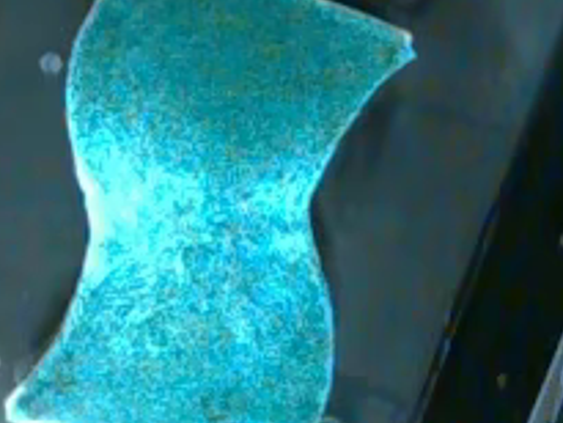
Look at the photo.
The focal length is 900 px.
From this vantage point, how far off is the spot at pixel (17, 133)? ~8.7 inches
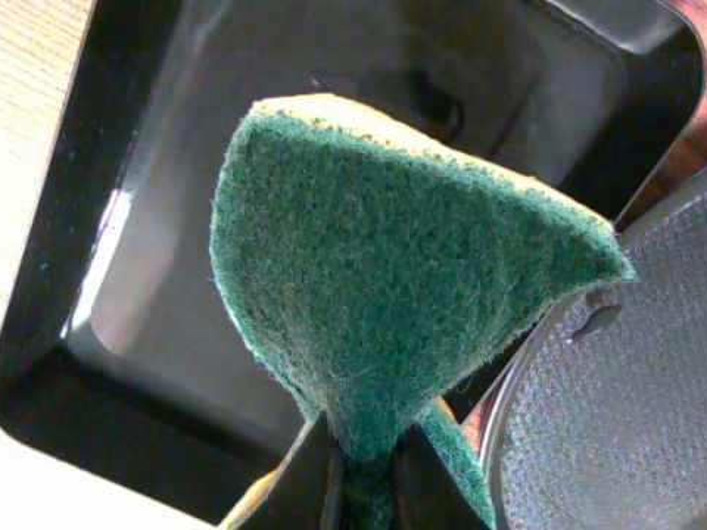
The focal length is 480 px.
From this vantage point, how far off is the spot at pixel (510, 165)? ~8.0 inches
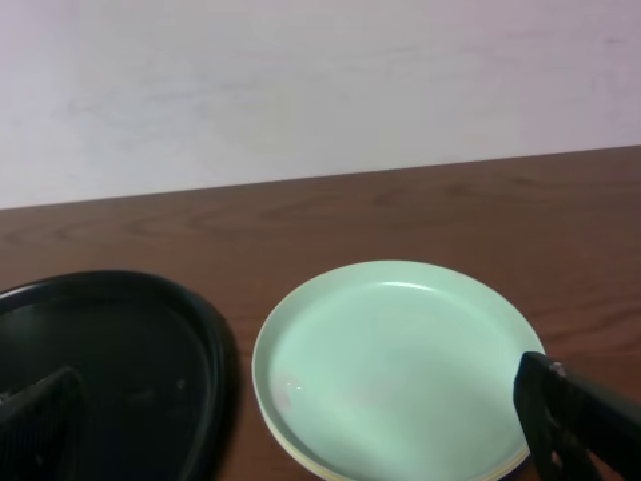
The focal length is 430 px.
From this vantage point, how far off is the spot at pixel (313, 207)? ~21.5 inches
